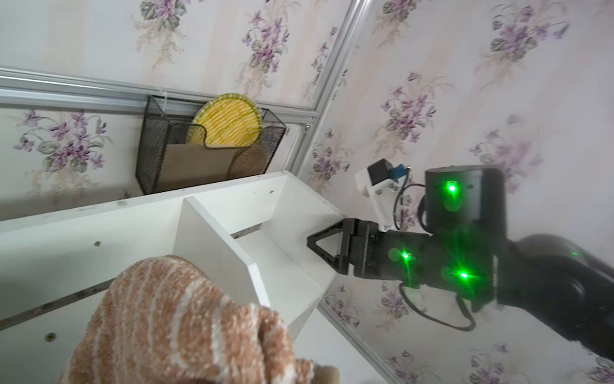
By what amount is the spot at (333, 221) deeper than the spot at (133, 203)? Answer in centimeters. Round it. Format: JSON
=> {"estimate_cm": 16}
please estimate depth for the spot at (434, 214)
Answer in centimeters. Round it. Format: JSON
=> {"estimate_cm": 32}
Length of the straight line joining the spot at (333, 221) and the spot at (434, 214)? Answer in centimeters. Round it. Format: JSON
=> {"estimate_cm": 13}
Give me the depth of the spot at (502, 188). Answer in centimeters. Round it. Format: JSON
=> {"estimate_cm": 30}
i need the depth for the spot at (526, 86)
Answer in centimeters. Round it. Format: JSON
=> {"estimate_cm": 61}
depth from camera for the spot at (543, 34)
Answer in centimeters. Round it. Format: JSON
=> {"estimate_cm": 59}
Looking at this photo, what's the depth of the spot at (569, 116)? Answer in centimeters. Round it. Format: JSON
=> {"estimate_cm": 59}
